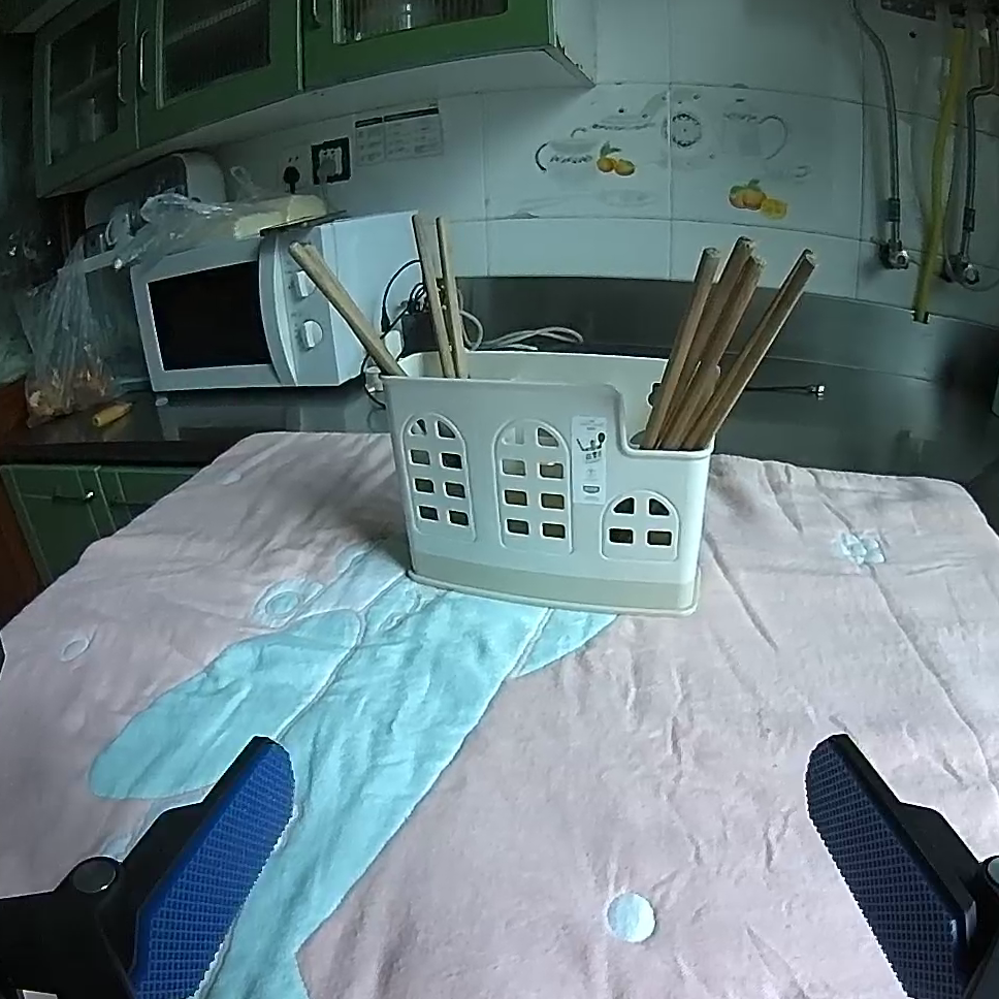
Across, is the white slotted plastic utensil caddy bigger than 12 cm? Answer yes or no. Yes
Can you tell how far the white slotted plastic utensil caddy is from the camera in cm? About 36.3 cm from the camera.
